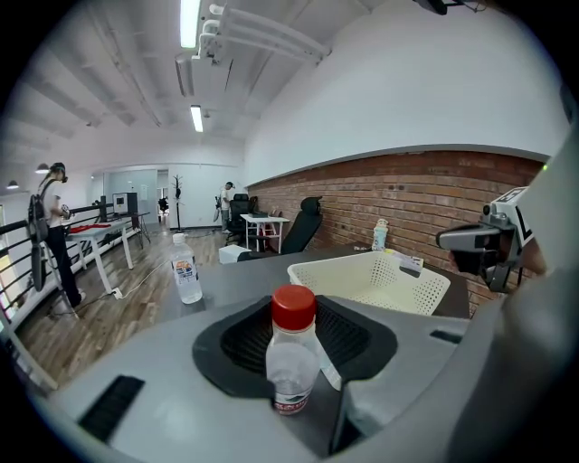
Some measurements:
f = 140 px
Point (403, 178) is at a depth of 72.1 cm.
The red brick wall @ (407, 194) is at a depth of 71.1 cm.
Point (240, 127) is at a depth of 330.3 cm.
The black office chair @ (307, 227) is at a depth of 121.5 cm.
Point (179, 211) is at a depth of 354.2 cm.
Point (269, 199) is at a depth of 273.5 cm.
